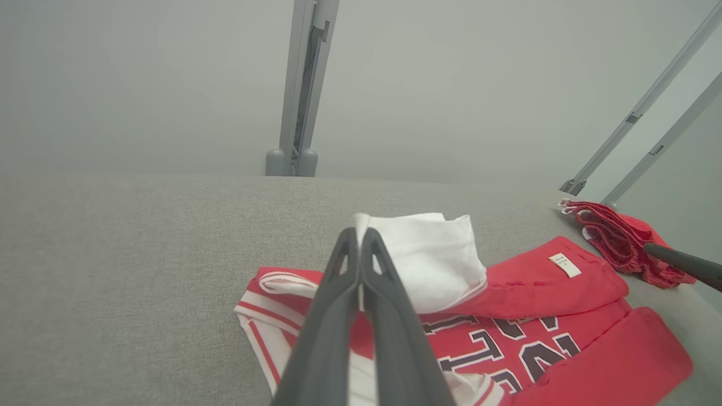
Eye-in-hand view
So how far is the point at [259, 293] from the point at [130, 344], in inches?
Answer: ~3 inches
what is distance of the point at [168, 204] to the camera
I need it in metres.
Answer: ~0.29 metres
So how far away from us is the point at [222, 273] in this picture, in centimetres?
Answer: ~24 centimetres
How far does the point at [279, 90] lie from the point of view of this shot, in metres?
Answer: ~0.56 metres
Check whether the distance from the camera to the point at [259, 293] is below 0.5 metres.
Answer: yes
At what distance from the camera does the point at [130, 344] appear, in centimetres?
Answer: ~18 centimetres
